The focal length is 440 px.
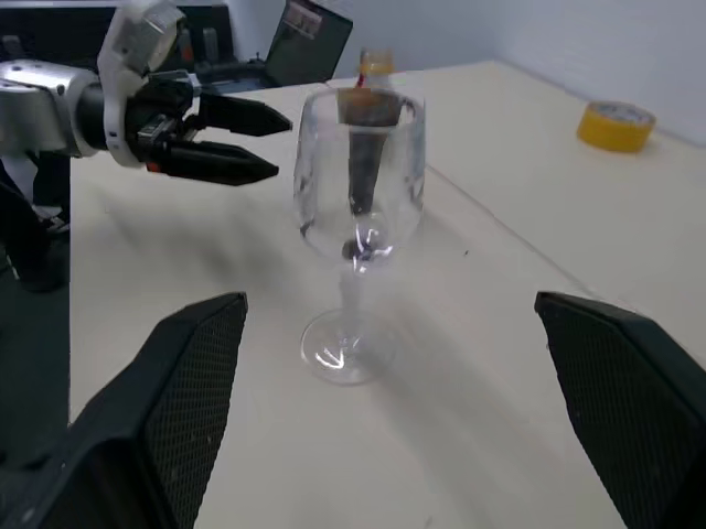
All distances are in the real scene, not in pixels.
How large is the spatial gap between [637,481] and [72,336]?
1.224 feet

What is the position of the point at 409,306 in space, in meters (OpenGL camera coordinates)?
(0.052, -0.037, -0.365)

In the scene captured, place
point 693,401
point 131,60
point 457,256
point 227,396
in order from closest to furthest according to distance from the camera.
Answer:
point 693,401, point 227,396, point 131,60, point 457,256

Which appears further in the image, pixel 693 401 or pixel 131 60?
pixel 131 60

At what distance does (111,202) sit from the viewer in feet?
1.558

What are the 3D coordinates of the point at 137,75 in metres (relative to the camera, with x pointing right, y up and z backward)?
(-0.153, 0.137, -0.311)

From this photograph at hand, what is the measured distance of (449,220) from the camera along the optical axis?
465mm

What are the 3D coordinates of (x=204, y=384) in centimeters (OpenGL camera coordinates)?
(-2.5, -2.1, -7.5)

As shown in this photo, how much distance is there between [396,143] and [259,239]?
9.85 inches

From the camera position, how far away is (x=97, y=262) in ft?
1.301

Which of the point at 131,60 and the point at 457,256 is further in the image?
the point at 457,256

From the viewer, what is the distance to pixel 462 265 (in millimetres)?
408

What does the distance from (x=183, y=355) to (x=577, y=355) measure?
7.5 cm

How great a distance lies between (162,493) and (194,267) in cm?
35.6

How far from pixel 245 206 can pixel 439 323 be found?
24.7cm

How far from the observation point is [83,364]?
316 mm

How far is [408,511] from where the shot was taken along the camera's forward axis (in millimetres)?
240

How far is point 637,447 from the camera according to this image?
6.8 cm

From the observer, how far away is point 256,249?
41.5cm

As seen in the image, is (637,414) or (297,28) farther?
(297,28)

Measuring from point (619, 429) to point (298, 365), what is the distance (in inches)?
10.31

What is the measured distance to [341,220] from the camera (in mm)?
224

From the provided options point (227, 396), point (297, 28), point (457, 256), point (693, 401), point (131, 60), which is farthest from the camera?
point (297, 28)
